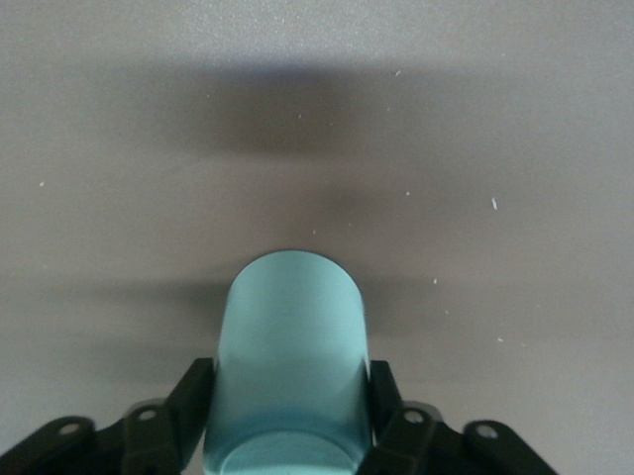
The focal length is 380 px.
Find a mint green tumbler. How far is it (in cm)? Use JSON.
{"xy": [289, 411], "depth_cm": 11.3}
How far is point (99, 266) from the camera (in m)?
0.178
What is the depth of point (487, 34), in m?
0.142
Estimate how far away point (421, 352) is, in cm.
20.7
